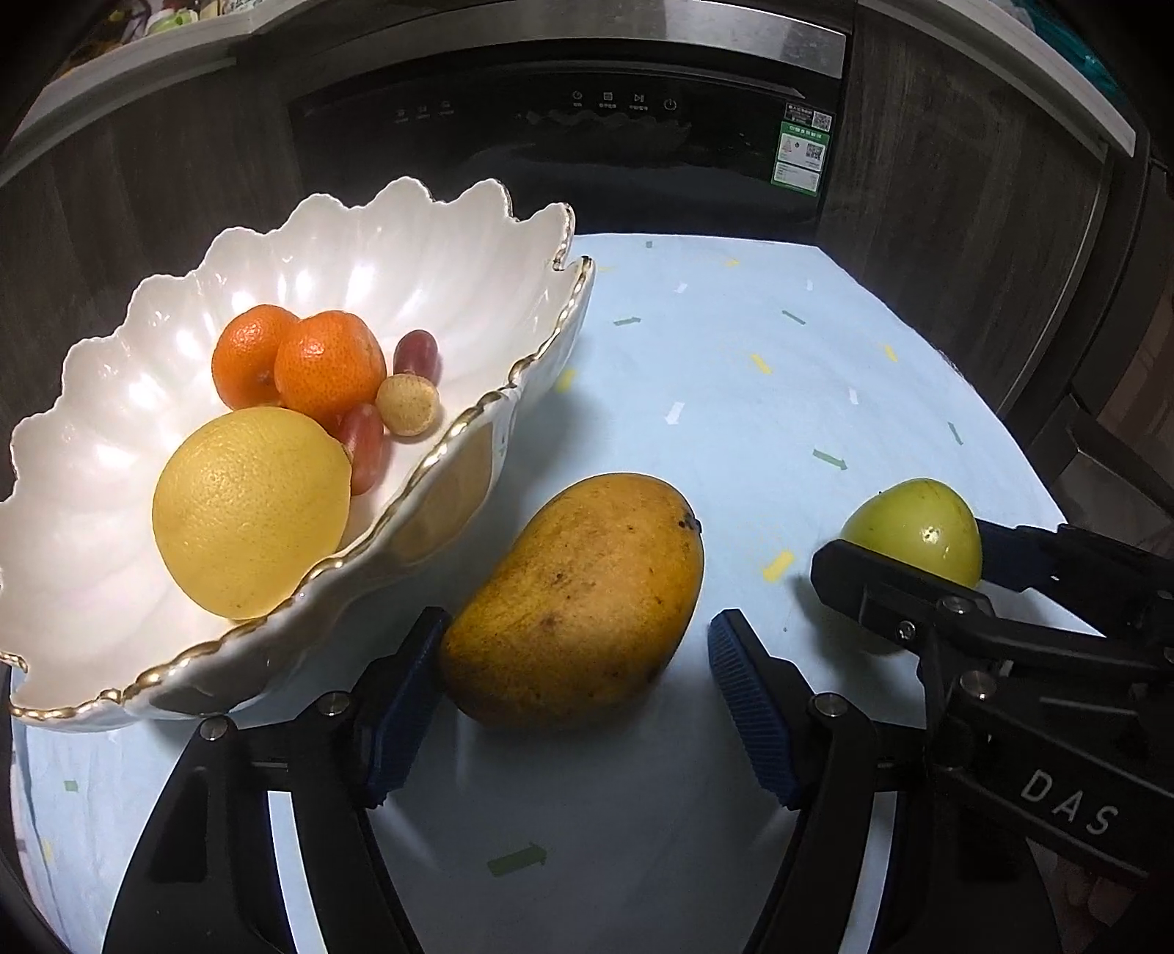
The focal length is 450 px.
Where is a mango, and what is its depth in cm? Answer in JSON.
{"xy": [585, 610], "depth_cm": 9.2}
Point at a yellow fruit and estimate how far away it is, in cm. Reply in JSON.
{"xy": [250, 501], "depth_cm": 8.3}
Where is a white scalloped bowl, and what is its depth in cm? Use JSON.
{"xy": [519, 293], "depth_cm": 15.3}
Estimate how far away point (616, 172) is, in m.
0.338
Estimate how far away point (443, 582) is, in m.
0.128
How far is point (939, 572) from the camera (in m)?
0.088
